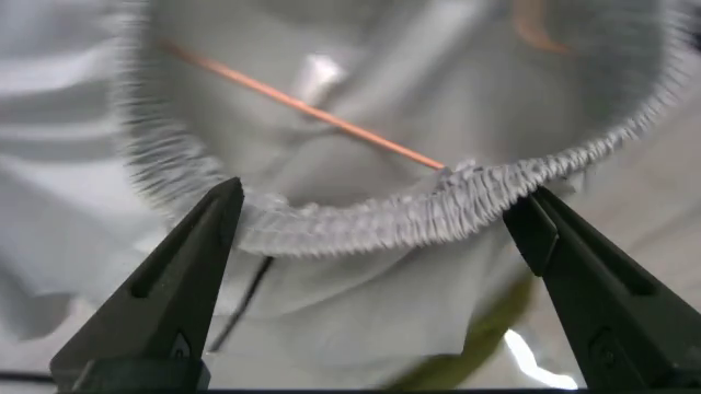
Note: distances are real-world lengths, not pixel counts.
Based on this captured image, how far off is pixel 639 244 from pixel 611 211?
0.376ft

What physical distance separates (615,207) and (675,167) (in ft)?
0.525

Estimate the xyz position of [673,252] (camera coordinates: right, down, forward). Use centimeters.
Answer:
(84.1, 14.7, 88.9)

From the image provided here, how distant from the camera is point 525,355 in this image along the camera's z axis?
1.321 meters

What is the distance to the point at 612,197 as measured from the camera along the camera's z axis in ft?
2.997

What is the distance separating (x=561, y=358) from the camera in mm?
1296

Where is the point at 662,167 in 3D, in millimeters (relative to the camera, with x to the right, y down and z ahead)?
(748, -65, 819)

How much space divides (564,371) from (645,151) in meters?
0.923

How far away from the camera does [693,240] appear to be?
0.849 meters

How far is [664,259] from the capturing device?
2.991ft

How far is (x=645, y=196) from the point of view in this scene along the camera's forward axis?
865 mm

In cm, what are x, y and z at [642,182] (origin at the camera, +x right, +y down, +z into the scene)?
(73.2, -3.2, 85.6)

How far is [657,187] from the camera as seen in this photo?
840 mm

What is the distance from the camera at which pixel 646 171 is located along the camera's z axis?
83.9cm

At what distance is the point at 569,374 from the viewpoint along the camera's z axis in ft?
4.295
